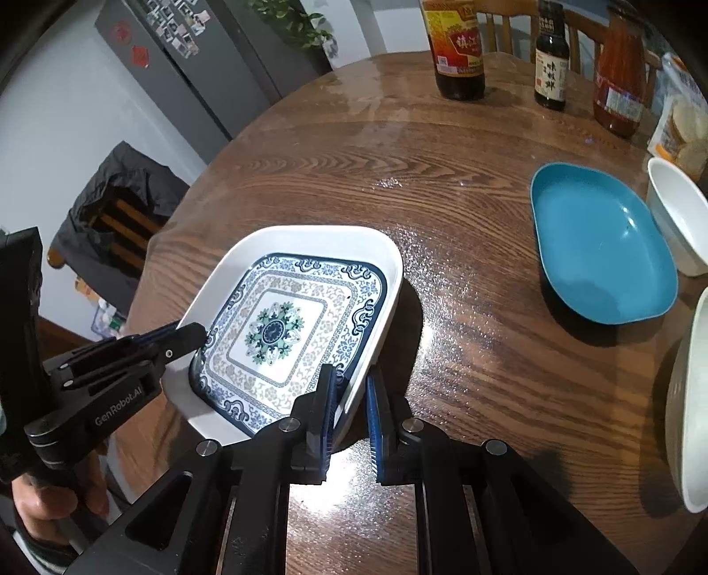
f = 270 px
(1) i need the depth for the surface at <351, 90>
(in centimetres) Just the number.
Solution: 34
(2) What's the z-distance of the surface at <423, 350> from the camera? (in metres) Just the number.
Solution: 0.16
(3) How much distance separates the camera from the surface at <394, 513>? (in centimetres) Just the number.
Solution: 12
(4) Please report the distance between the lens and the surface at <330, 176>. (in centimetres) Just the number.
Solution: 25
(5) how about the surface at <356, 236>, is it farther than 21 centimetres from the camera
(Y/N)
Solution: N
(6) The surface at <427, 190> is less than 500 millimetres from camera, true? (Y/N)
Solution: Y
